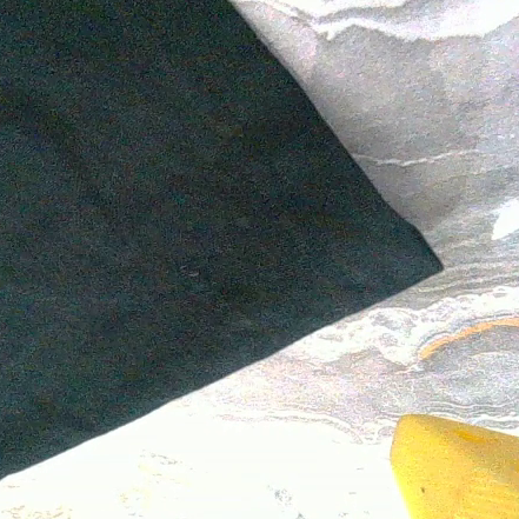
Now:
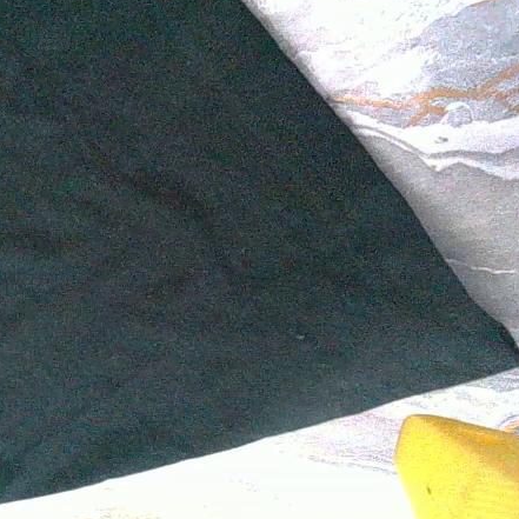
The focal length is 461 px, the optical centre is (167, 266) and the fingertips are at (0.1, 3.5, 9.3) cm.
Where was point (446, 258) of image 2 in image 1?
[350, 153]
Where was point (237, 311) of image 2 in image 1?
[118, 252]
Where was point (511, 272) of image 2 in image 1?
[421, 161]
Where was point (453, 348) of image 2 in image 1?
[366, 263]
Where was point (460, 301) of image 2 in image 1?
[370, 205]
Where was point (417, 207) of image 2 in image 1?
[311, 91]
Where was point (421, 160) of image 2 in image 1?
[310, 27]
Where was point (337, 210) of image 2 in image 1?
[218, 105]
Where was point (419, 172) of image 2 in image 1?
[309, 44]
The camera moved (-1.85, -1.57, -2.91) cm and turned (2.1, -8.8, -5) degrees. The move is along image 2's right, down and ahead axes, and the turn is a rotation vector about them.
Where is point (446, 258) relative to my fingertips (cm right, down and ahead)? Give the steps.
Match in image 1: (350, 153)
Lens distortion: small
With the camera's turn undone = (350, 153) rotated by (-2.1, 8.8, 5) degrees = (445, 183)
Shift in y = 183 - 258 = -75 px
Pixels from centre = 183 - 266 = -83 px
Depth = (focal length * move down - pixels from centre * move ahead) / shift = (461 * (-1.57) - (-83) * (-2.91)) / (-75) = (-723.77 - 241.53) / (-75) = -965.3 / (-75) = 12.9 cm
Right of the camera = (x - centre x) * depth / focal length = (446 - 167) * 12.9 / 461 = 7.8 cm
Down from the camera = (y - centre y) * depth / focal length = (258 - 266) * 12.9 / 461 = -0.2 cm
From the fingertips = (right, down, depth) - fingertips = (7.8, -0.2, 12.9) - (0.1, 3.5, 9.3) = (7.7, -3.7, 3.6) cm
Is that point where the fingertips would close? no
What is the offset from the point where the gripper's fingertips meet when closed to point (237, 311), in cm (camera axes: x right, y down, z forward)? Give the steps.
Match in image 1: (118, 252)
Lens distortion: small
With the camera's turn undone = (118, 252) rotated by (-2.1, 8.8, 5) degrees = (190, 268)
Shift in x = 190 - 237 = -47 px
Pixels from centre = 190 - 167 = 23 px
Depth = (focal length * move right - pixels from centre * move ahead) / shift = (461 * (-1.85) - 23 * (-2.91)) / (-47) = (-852.85 - (-66.93)) / (-47) = -785.92 / (-47) = 16.7 cm
Right of the camera = (x - centre x) * depth / focal length = (237 - 167) * 16.7 / 461 = 2.5 cm
Down from the camera = (y - centre y) * depth / focal length = (311 - 266) * 16.7 / 461 = 1.6 cm
From the fingertips = (right, down, depth) - fingertips = (2.5, 1.6, 16.7) - (0.1, 3.5, 9.3) = (2.4, -1.9, 7.4) cm
Is that point where the fingertips would close? no
